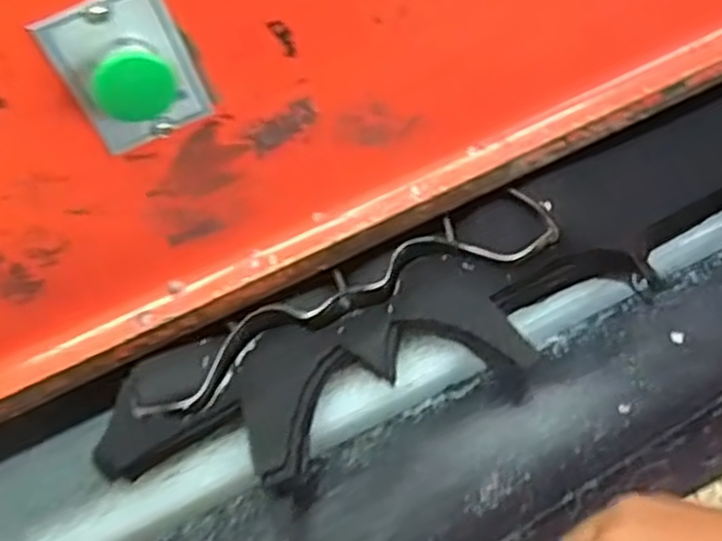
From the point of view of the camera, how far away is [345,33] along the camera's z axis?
43.2 cm

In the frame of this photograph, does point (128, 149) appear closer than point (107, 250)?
Yes

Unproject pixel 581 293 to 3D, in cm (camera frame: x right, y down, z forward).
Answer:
(16.0, 1.6, 54.9)

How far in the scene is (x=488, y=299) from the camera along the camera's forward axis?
0.53 meters

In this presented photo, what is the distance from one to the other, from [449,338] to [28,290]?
0.28m

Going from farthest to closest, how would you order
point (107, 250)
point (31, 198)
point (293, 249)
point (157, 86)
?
point (293, 249), point (107, 250), point (31, 198), point (157, 86)

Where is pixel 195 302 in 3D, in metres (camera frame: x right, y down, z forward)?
(-0.110, 0.020, 0.521)

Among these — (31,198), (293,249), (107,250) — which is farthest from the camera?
(293,249)

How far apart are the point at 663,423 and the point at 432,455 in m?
0.16

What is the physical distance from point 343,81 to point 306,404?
21.2cm

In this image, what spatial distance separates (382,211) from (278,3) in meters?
0.18

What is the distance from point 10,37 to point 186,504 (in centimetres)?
32.5

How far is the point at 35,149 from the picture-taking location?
412mm

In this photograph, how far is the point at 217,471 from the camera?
0.53 m

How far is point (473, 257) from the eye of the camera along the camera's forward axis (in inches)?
21.51

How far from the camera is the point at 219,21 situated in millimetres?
396

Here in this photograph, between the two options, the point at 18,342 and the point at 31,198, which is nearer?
the point at 31,198

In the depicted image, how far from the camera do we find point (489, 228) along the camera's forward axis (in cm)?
55.7

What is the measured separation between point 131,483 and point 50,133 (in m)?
0.25

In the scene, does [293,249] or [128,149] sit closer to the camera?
[128,149]

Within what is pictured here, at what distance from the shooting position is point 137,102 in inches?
15.36

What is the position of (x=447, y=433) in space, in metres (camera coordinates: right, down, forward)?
(0.062, 0.115, 0.548)

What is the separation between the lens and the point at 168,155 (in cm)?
45.0
